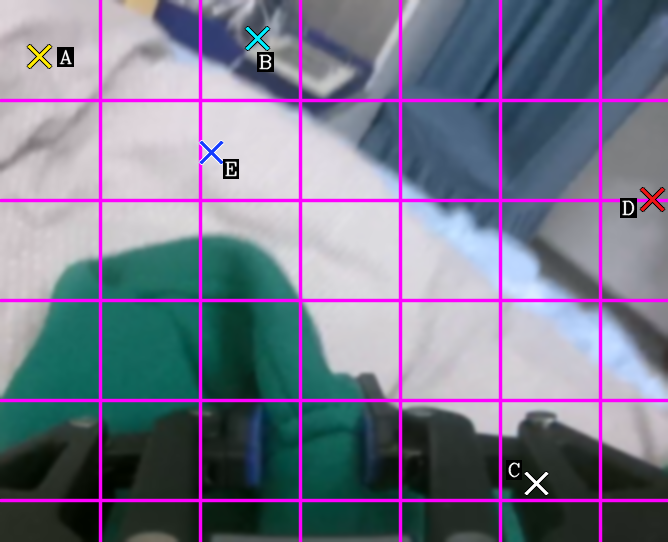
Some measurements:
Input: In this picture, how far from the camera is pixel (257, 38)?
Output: 72.5 cm.
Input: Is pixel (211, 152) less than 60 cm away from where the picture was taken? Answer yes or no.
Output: Yes
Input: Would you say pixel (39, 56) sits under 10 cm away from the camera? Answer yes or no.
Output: No
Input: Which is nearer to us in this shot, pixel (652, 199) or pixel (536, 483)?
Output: Pretty sure it's pixel (536, 483).
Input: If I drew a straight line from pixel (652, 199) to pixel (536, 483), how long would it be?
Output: Approximately 185.5 cm.
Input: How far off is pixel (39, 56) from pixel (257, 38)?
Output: ~56.3 cm
